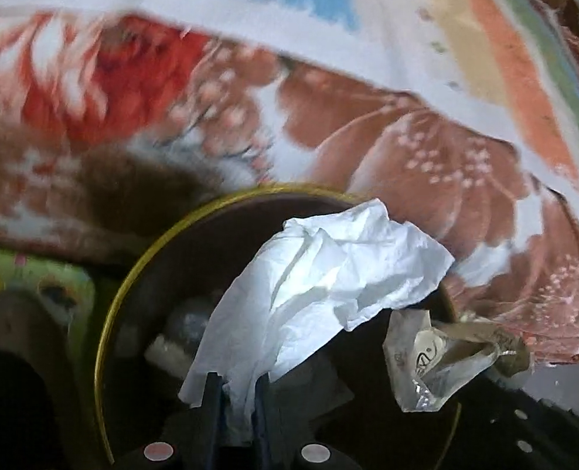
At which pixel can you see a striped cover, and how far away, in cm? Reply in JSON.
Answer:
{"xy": [174, 57], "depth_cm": 16.5}

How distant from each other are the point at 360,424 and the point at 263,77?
0.291m

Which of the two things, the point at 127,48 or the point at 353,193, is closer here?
the point at 127,48

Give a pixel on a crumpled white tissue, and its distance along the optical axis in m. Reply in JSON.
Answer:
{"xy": [321, 286], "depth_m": 0.129}

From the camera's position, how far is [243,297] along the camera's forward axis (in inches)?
4.78

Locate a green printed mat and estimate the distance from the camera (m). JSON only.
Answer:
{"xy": [16, 286], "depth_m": 0.352}

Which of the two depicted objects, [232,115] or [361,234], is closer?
[361,234]

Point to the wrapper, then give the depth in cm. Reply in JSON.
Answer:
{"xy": [438, 362], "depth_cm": 14.3}

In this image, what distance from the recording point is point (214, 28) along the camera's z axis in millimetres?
174

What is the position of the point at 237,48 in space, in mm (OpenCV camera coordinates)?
(-25, -103, 177)

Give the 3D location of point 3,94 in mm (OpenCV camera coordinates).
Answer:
(-156, -90, 146)

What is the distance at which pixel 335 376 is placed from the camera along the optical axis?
1.164 feet

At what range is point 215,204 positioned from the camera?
197 millimetres

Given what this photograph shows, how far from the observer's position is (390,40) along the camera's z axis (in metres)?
0.229

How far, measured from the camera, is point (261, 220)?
8.63 inches

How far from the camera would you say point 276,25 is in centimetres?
19.1

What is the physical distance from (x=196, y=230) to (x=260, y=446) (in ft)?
0.457

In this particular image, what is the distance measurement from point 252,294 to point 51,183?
20.3cm

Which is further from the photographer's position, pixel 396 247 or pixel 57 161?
pixel 57 161

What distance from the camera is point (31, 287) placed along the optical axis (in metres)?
0.361

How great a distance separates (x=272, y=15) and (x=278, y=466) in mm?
226
